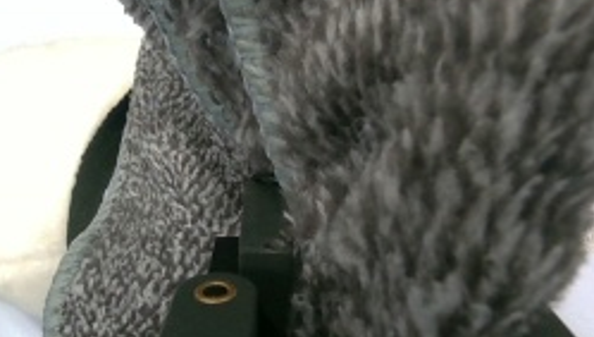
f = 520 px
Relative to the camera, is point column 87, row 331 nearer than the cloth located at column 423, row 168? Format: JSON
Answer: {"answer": false}
